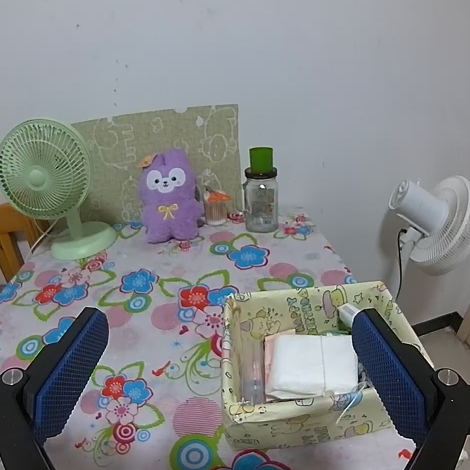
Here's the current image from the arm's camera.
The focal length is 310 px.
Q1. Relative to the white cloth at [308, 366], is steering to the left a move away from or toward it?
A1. Away from

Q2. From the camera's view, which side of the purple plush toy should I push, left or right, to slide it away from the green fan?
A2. Left

